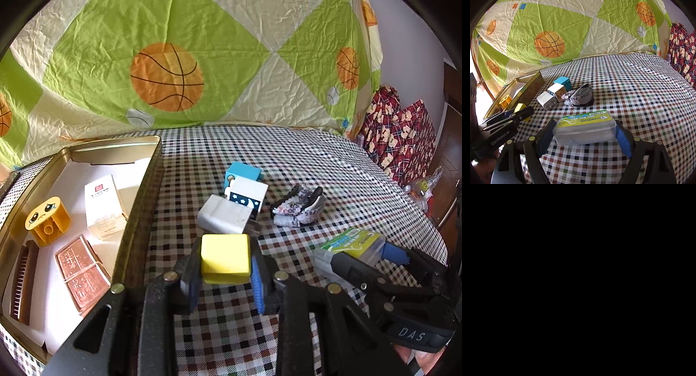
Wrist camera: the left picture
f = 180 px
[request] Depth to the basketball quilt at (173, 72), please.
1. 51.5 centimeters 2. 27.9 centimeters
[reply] 2
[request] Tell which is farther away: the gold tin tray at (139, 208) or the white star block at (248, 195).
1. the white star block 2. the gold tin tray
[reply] 1
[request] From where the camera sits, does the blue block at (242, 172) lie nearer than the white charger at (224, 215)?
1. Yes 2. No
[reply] 2
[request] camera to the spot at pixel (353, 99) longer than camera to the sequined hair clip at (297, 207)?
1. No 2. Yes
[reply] 2
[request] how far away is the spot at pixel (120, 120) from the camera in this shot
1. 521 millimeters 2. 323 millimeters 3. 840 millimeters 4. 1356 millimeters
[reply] 2
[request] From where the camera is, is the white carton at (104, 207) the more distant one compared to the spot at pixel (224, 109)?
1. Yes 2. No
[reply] 2
